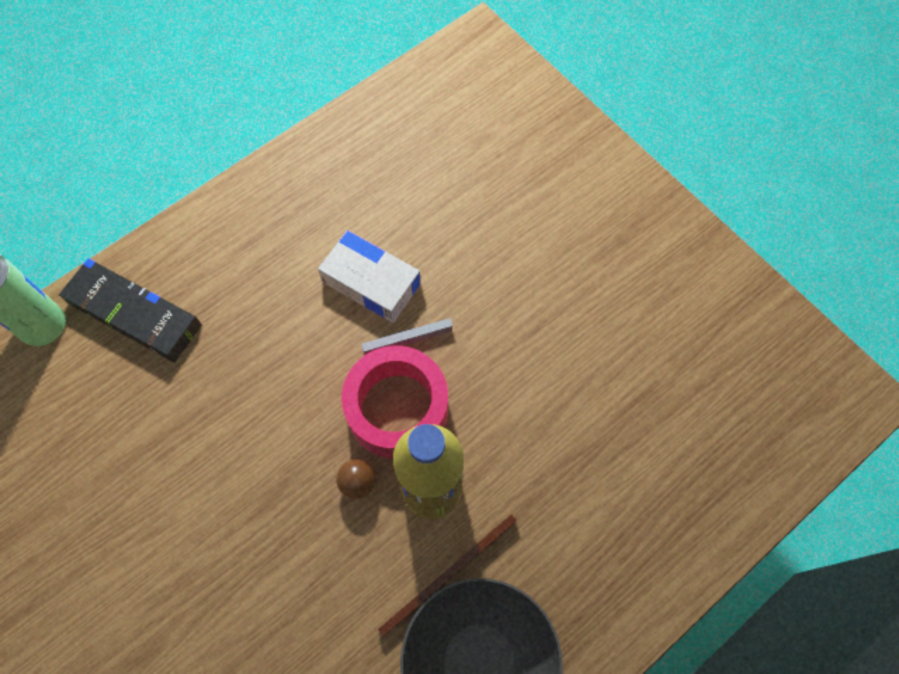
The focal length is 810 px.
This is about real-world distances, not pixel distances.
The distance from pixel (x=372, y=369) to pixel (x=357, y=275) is 11.5 cm.
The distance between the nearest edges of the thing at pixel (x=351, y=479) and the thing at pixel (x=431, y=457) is 2.6 cm.
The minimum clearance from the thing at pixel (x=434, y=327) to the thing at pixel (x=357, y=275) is 1.9 cm.
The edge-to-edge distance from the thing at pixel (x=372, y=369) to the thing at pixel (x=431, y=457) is 0.7 cm.
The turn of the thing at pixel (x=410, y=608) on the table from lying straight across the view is 40 degrees.
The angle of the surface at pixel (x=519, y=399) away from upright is 90 degrees.
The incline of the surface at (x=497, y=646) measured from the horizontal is 0 degrees.
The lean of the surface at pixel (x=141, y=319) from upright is 90 degrees.
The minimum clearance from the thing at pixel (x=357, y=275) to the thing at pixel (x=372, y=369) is 4.5 cm.
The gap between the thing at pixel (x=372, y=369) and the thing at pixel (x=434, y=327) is 1.4 cm.
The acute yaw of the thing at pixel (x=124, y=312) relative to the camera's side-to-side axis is 29 degrees.
